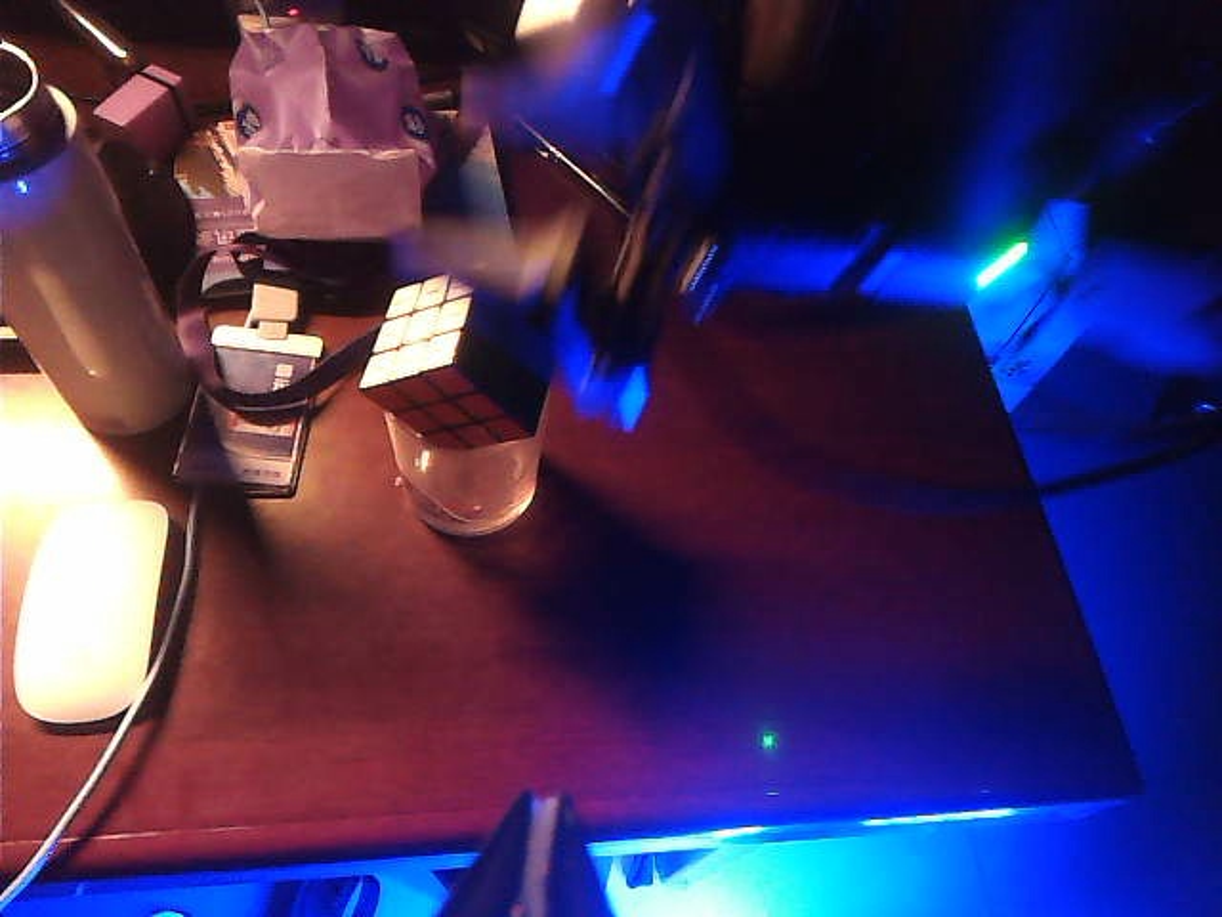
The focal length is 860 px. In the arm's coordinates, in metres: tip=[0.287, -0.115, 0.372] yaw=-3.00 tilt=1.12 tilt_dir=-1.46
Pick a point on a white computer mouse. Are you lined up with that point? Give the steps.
White computer mouse: at (86, 619)
Going straight down, the gripper lands: below the image
Error right in the image ≈ -0.223 m
Error up in the image ≈ 0.146 m
Image right, in the arm's axes = (cos(yaw), sin(yaw)) = (cos(-3.00), sin(-3.00)) = (-0.990, -0.141)
Image up, in the arm's axes = (-sin(yaw), cos(yaw)) = (0.141, -0.990)
Move = error right × image right + error up × image up = -0.223 × (-0.990, -0.141) + 0.146 × (0.141, -0.990) = (0.241, -0.113) m
New position = tip + move = (0.287, -0.115) + (0.241, -0.113) = (0.528, -0.228) m
Distance to move = √(0.241² + (-0.113)²) = 0.266 m
Lined up (within 0.02 m)? 0.266 ≥ 0.02, so no
